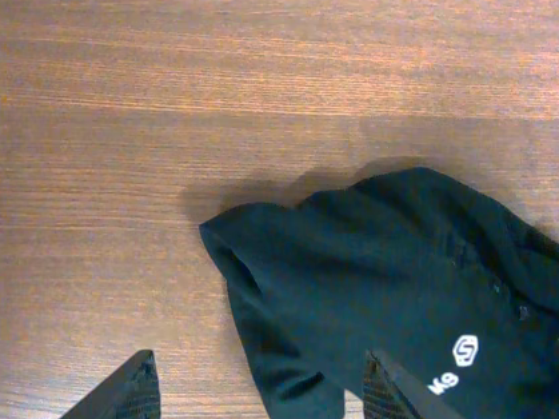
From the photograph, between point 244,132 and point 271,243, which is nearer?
point 271,243

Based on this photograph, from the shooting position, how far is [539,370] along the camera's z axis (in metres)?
0.348

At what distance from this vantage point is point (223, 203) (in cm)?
37.8

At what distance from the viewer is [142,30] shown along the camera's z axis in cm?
38.3

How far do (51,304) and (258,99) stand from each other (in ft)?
0.834

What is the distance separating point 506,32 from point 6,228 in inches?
18.82

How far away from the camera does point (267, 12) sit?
1.276 ft

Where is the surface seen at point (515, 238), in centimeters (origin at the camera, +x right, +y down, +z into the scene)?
(19.5, 2.4, 36.2)

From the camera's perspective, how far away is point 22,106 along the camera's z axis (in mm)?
374

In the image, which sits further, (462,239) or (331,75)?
(331,75)

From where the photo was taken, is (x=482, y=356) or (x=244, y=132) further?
(x=244, y=132)

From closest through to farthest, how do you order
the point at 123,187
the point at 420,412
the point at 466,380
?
the point at 420,412, the point at 466,380, the point at 123,187

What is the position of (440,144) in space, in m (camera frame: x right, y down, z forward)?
(0.143, -0.057, 0.391)

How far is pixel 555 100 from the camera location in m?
0.398

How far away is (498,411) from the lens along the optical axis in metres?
0.330

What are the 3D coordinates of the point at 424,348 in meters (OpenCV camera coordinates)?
(0.105, 0.101, 0.315)

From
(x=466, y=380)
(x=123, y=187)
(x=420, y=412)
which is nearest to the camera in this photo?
(x=420, y=412)

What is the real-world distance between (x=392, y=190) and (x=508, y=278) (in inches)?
4.54

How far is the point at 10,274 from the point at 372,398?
1.233 feet

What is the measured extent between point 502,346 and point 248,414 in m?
0.213

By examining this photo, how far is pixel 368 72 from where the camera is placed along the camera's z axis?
0.391 metres

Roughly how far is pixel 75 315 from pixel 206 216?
0.465ft

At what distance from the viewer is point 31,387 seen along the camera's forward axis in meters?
0.360
